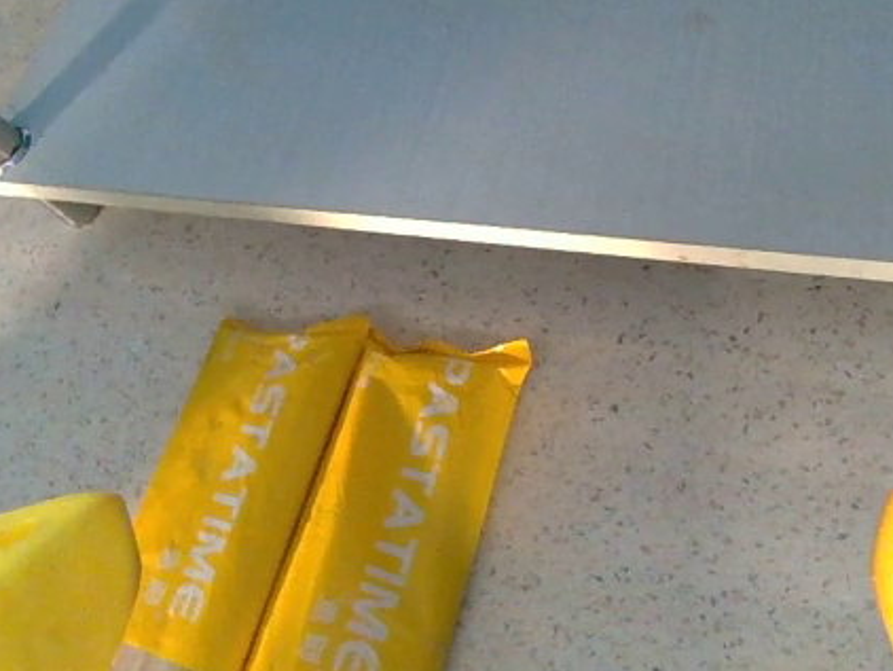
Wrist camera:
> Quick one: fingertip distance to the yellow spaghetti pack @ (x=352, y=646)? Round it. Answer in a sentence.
The straight-line distance between the gripper tips and the yellow spaghetti pack @ (x=352, y=646) is 10 in.
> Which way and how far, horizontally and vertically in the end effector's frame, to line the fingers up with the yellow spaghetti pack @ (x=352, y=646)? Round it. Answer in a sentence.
It's 2 in left and 8 in down in the gripper's frame.
